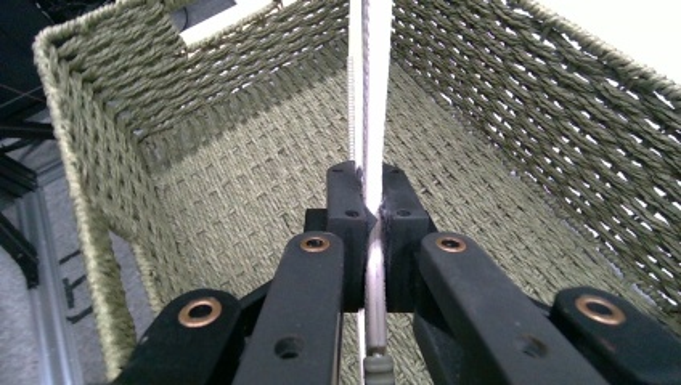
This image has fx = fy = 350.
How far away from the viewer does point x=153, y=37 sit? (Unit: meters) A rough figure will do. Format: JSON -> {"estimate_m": 0.26}
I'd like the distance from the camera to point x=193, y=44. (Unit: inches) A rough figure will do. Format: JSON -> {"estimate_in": 11}
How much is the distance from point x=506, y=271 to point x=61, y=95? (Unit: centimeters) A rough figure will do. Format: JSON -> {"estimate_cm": 30}
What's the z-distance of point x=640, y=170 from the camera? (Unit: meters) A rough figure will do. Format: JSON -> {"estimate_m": 0.18}
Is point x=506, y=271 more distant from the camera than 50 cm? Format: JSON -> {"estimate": false}
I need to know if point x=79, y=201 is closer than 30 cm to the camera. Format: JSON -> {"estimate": true}
